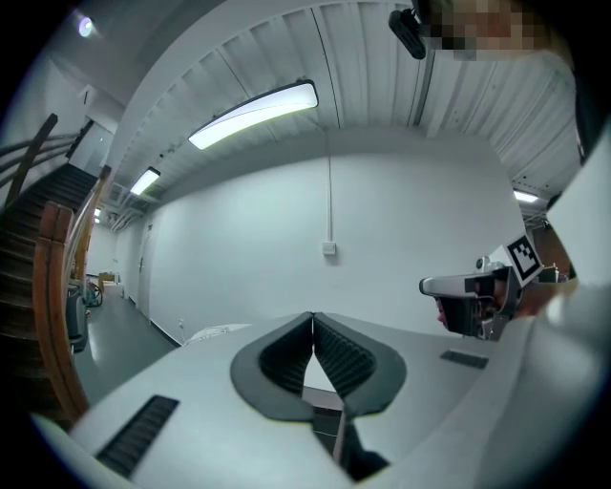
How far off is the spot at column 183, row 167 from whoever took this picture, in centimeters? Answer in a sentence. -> The estimated depth of the spot at column 183, row 167 from the camera is 164.6 centimeters.
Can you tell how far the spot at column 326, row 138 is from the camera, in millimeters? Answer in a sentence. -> Measured from the camera, the spot at column 326, row 138 is 1253 millimeters away.
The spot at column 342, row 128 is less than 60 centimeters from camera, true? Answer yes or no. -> No.
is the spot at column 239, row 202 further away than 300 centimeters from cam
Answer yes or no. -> No.
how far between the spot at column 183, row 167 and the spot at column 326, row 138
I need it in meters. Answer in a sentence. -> Going straight from the spot at column 183, row 167 to the spot at column 326, row 138 covers 2.113 meters.
